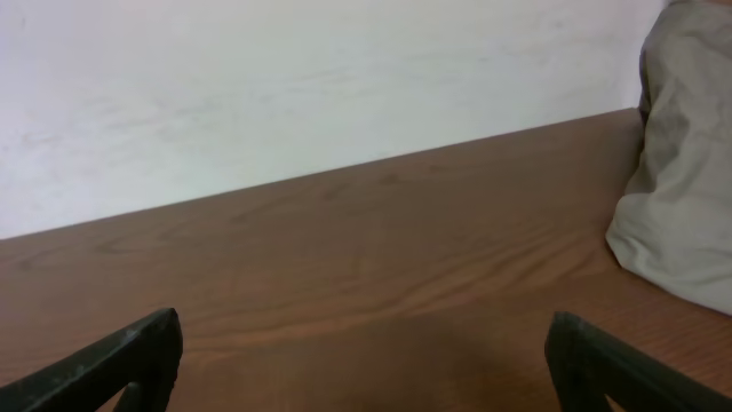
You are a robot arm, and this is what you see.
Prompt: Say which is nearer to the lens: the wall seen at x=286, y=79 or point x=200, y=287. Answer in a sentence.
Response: Pretty sure it's point x=200, y=287.

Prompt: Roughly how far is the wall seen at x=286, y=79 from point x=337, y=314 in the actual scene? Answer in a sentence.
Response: It comes to 36.1 centimeters.

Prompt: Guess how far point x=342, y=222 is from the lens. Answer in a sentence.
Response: The depth is 47.7 centimeters.

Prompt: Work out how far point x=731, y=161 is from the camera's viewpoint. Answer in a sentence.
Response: It's roughly 29.8 centimeters from the lens.

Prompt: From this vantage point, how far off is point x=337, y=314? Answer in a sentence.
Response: I'd say 34.1 centimeters.

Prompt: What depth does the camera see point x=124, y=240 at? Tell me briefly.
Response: About 53.0 centimeters from the camera.

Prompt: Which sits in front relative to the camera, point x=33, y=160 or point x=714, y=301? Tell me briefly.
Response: point x=714, y=301

